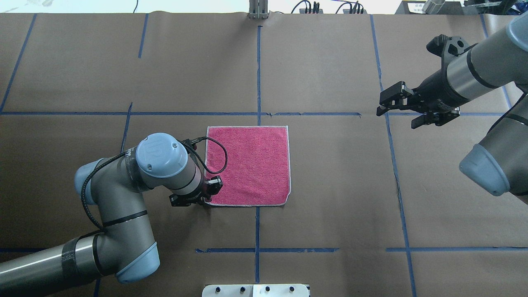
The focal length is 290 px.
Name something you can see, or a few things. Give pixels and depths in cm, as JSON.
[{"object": "aluminium frame post", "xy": [258, 9], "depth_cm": 99.2}]
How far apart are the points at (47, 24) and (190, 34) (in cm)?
50.9
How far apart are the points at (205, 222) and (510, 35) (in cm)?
72.3
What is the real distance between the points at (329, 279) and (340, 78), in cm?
60.3
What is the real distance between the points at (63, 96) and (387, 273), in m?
1.08
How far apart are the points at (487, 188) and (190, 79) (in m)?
0.82
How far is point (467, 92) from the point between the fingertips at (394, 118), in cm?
19.5
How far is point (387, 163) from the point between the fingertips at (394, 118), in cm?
22.5
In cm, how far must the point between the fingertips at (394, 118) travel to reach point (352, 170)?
22.5
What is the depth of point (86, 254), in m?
0.47
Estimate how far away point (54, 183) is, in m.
0.81
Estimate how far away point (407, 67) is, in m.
0.97
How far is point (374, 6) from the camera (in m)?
1.20
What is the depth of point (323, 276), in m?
0.74
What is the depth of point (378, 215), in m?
0.79
